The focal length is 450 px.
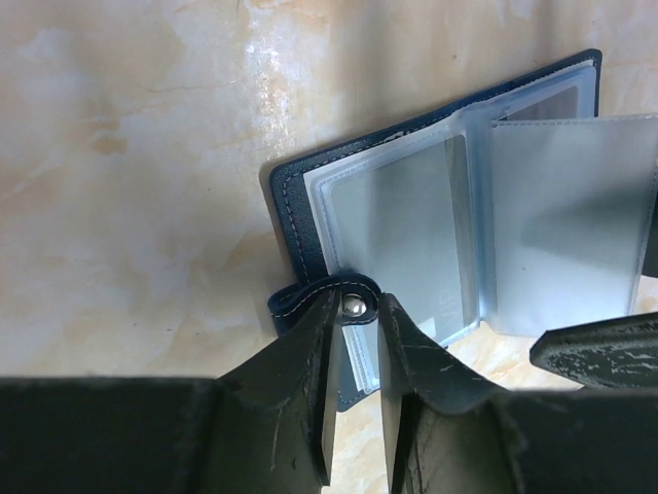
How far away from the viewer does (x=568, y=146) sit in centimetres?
14.0

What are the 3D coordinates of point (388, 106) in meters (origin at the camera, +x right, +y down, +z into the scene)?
(0.019, -0.045, 0.143)

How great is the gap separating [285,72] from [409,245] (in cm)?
7.3

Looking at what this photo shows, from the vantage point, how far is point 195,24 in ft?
0.354

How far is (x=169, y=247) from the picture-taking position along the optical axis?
124mm

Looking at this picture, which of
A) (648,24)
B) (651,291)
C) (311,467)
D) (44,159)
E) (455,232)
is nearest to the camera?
(311,467)

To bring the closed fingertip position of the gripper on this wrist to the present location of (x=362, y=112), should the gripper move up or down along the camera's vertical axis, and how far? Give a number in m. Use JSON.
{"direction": "up", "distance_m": 0.061}

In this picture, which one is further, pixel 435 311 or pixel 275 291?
pixel 435 311

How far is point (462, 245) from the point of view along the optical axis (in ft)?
0.570

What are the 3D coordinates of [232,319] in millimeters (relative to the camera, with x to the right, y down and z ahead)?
(-30, 23, 142)

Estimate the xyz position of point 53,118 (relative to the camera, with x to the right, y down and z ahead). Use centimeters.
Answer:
(-6.1, -2.8, 10.1)

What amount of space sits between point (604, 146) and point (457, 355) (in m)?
0.118

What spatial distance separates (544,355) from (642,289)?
23.3 cm

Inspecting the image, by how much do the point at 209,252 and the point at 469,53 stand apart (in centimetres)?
11.0

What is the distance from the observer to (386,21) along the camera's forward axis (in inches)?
5.20

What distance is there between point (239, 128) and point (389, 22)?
2.21 inches

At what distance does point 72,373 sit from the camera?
12.3cm

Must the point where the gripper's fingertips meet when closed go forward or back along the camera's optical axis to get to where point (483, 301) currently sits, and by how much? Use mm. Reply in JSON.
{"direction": "forward", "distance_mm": 43}

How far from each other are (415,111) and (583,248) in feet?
0.249

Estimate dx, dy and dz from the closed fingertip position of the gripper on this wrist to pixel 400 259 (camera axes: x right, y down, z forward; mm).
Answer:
(17, -15, 11)

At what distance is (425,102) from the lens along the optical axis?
0.490ft

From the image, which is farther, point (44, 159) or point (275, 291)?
point (275, 291)

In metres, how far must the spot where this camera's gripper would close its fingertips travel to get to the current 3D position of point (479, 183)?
0.069

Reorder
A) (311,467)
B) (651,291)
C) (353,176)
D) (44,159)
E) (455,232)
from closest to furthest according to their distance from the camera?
(311,467) < (44,159) < (353,176) < (455,232) < (651,291)

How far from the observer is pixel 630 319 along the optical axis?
0.112m

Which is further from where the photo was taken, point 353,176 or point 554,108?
point 554,108

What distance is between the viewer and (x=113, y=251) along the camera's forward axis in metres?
0.117
